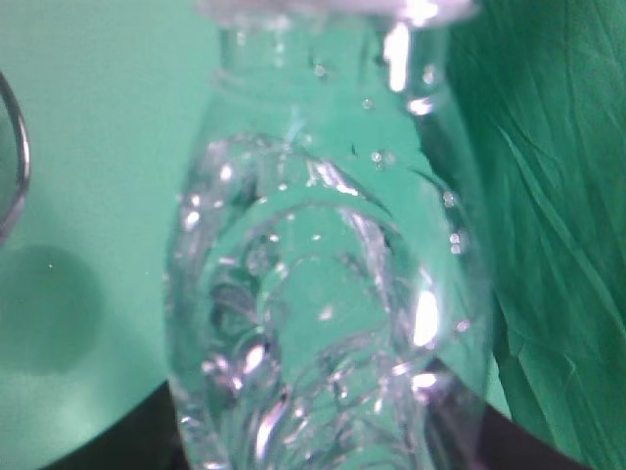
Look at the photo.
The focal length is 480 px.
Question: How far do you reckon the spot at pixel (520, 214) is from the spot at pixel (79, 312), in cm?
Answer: 34.4 cm

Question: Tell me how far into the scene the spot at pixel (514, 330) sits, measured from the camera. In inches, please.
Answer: 15.8 in

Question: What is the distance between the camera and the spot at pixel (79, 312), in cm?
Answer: 17.8 cm

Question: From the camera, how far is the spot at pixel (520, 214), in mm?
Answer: 402 mm

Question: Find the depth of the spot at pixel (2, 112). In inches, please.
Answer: 7.2 in

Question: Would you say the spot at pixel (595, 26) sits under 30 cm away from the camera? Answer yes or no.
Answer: No

